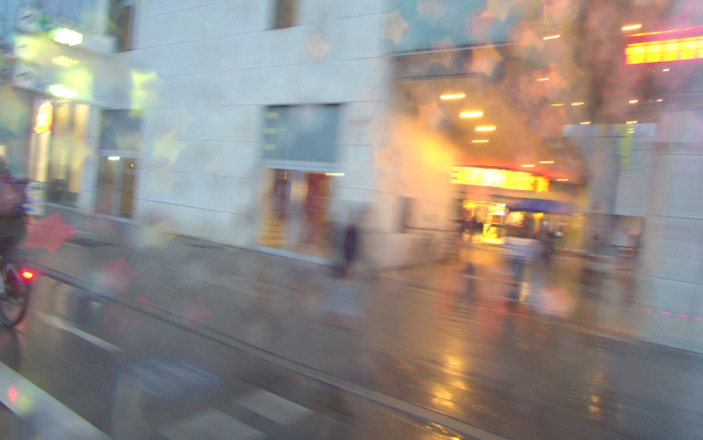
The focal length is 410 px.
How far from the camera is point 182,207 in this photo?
38.9ft

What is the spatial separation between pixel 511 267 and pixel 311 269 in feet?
13.9

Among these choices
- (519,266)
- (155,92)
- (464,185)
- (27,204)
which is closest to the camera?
(27,204)

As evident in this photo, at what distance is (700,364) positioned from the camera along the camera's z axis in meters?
5.78

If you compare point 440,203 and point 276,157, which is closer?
point 276,157

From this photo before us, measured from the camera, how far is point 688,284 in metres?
5.99

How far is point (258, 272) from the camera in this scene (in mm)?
8057

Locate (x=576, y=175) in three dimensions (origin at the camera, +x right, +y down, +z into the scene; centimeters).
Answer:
(1154, -218, 2075)

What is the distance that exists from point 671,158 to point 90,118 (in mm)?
16468

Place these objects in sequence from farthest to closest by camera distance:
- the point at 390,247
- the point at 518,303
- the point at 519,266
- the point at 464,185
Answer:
the point at 464,185
the point at 390,247
the point at 518,303
the point at 519,266

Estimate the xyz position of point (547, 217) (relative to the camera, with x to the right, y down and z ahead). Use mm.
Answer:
(3796, -52, 7837)

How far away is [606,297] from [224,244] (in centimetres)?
997

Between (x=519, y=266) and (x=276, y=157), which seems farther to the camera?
(x=276, y=157)

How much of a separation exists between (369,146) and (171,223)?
22.2 feet

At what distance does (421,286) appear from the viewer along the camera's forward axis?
8.57 meters

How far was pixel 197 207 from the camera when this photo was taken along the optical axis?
11566mm

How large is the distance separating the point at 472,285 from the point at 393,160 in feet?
11.4

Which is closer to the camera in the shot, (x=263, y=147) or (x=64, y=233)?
(x=64, y=233)

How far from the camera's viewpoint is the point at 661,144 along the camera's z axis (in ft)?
21.3

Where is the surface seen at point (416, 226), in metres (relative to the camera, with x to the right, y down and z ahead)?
(1.80, 0.17, 11.24)

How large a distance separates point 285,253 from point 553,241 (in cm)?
593

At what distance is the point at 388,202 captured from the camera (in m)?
9.58

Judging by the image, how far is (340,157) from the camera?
9118 millimetres
